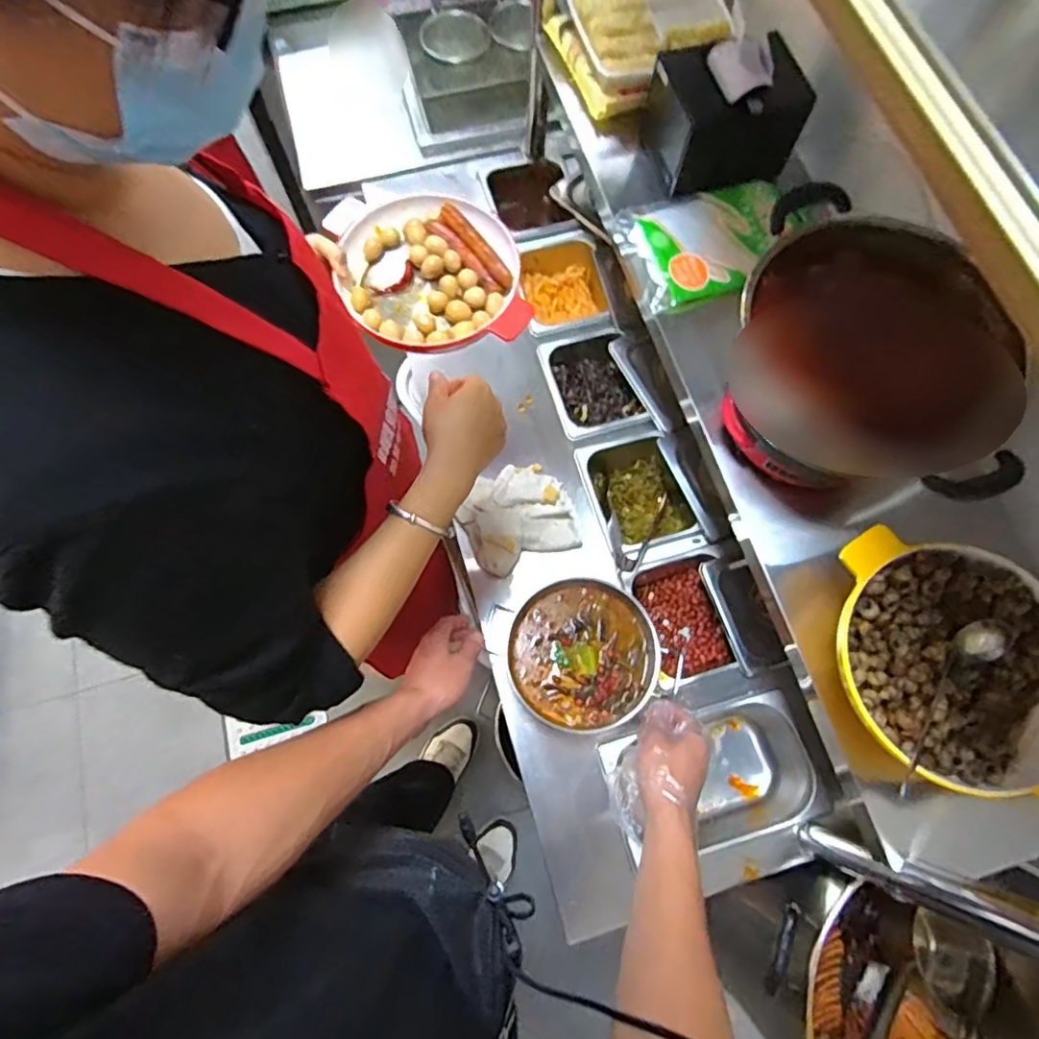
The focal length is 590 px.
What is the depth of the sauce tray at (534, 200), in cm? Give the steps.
Endpoints: (488, 192), (563, 176)
Real size ≈ 13.7 cm
Size in the image = √((563 - 488)² + (192 - 176)²) = 77 px
Distance = focal length × real size / size in the image = 590 × 13.7 / 77 = 105.0 cm
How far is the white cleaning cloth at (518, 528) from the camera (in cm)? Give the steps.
Endpoints: (467, 541), (569, 498)
Real size ≈ 15.3 cm
Size in the image = √((569 - 467)² + (541 - 498)²) = 111 px
Distance = focal length × real size / size in the image = 590 × 15.3 / 111 = 81.3 cm
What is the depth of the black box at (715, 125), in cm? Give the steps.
Endpoints: (645, 111), (812, 111)
Real size ≈ 20.6 cm
Size in the image = 812 - 645 = 167 px
Distance = focal length × real size / size in the image = 590 × 20.6 / 167 = 72.8 cm
